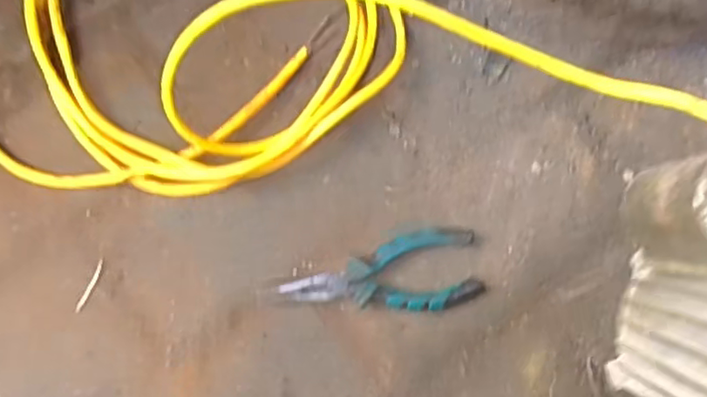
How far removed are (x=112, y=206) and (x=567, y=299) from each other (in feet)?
1.165

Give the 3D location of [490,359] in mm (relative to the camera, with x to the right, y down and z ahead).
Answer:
(105, 123, 475)

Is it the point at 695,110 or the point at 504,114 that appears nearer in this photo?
the point at 695,110

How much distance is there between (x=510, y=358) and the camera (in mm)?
474

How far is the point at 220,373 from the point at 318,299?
0.304ft

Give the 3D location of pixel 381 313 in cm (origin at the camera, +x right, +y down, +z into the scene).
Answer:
(2.2, 8.7, 47.7)

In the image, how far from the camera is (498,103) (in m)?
0.486

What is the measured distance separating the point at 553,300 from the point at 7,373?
412 millimetres

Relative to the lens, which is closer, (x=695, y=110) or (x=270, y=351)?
(x=695, y=110)

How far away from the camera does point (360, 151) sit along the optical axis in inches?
19.45

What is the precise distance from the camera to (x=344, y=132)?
0.494m

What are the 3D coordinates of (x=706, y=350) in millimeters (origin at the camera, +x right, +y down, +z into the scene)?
(168, 72, 286)

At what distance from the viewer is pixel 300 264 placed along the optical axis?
0.487m

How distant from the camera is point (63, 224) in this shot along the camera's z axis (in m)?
0.493

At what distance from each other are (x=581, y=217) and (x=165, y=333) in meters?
0.329

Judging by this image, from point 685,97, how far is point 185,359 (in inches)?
15.59

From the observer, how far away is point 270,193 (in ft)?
1.614

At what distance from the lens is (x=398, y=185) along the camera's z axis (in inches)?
19.21

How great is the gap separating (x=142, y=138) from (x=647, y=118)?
0.397 metres

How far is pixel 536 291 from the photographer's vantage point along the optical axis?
477 mm
